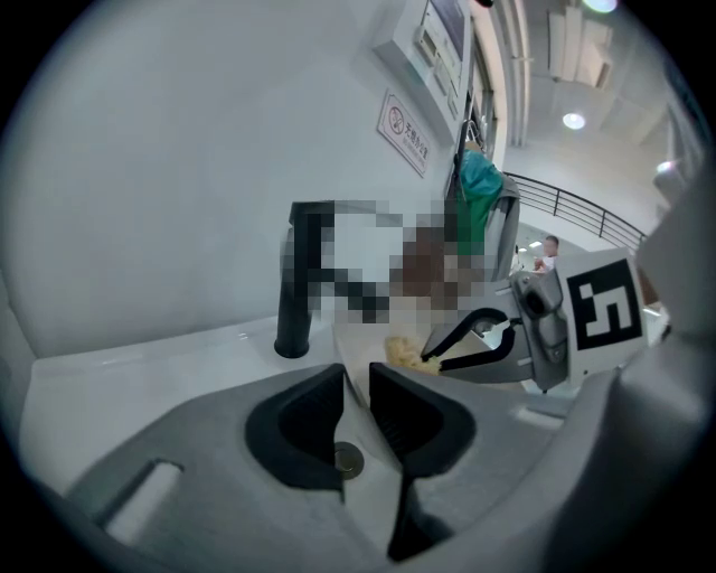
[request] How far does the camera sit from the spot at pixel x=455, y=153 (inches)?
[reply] I'd say 18 in.
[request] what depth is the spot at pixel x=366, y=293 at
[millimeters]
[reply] Looks like 130 mm.
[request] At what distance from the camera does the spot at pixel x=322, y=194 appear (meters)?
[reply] 0.25 m, roughly.
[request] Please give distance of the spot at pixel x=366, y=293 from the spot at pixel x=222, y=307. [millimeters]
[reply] Approximately 210 mm.
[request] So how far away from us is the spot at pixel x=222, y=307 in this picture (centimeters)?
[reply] Looks like 20 cm.
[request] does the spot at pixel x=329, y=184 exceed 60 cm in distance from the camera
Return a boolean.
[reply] false
